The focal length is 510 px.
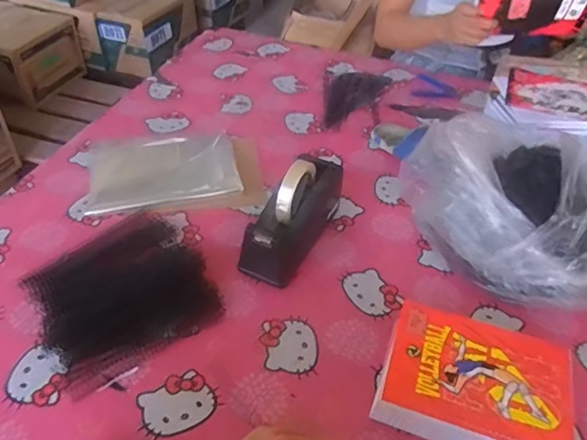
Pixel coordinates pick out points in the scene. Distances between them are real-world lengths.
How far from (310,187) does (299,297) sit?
0.541 feet

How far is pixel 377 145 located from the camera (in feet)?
3.307

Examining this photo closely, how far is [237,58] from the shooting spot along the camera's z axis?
1.293m

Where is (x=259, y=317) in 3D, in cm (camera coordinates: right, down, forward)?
(-4.7, 13.4, 69.1)

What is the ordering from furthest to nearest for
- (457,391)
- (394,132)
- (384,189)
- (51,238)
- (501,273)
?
(394,132), (384,189), (51,238), (501,273), (457,391)

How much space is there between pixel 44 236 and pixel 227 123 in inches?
17.20

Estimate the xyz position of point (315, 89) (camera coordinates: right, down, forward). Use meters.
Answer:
(0.051, -0.304, 1.183)

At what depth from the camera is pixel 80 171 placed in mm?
919

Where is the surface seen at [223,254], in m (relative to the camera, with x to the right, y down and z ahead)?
(-0.108, 0.053, 0.782)

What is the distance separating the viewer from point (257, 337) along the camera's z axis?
669mm

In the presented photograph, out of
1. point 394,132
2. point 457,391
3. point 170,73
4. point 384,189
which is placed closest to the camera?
point 457,391

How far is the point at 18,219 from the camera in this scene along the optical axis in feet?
2.681

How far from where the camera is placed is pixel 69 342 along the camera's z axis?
636 mm

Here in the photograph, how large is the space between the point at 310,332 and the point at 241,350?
95 mm

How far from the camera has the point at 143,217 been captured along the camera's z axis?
2.685ft

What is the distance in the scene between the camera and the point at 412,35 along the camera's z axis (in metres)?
1.089

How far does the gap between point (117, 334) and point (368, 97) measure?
77.0 centimetres

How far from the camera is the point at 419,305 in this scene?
2.107 ft

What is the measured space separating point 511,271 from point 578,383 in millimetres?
160

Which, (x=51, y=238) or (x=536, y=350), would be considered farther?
(x=51, y=238)

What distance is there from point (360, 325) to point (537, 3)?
0.689 m

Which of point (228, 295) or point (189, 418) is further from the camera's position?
point (228, 295)

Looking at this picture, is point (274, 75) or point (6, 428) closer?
point (6, 428)
